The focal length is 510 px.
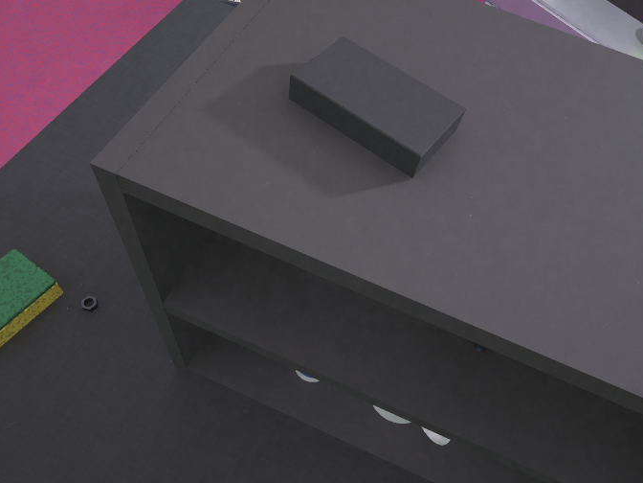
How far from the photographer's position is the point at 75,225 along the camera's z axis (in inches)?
26.30

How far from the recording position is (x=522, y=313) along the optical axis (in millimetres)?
266

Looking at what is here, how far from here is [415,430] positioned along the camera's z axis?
1.831 feet

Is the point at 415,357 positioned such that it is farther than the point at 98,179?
Yes

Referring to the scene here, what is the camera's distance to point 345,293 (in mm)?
450

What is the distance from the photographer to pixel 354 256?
0.274 m

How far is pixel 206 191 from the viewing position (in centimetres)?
28.6

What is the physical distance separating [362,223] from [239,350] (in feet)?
1.144

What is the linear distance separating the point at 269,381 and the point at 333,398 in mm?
74

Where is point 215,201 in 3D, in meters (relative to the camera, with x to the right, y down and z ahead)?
(-0.058, -0.022, 0.283)

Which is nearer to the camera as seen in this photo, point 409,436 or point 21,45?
point 409,436

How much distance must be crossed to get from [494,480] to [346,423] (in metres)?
0.167

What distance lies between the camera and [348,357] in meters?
0.419

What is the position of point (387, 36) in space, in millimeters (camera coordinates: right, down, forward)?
(49, -152, 379)

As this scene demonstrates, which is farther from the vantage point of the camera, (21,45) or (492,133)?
(21,45)

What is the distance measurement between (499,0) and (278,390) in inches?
62.86

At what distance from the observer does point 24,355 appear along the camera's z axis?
1.886 feet
